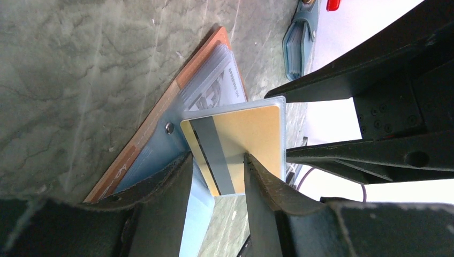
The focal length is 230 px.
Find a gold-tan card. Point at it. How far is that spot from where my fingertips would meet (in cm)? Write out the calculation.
Where the fingertips would meet: at (216, 157), depth ≈ 14.9 cm
Gold-tan card: at (227, 135), depth ≈ 13.4 cm
Ahead = object depth - fingertip depth = 13.4 - 14.9 = -1.5 cm
Right of the fingertips ≈ 0.7 cm
Down from the fingertips ≈ -1.4 cm
Straight-line distance = √(ahead² + right² + down²) = √((-1.5)² + 0.7² + (-1.4)²) = 2.2 cm
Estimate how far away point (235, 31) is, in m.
0.185
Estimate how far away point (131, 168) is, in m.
0.115
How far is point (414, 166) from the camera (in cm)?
11.6
